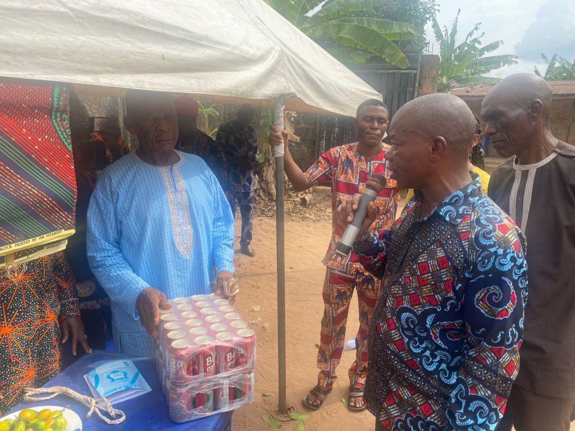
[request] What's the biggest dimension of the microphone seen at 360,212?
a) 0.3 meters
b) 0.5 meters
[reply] a
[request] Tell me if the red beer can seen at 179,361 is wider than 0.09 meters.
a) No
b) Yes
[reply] a
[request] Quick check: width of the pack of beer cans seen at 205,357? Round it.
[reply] 0.3 meters
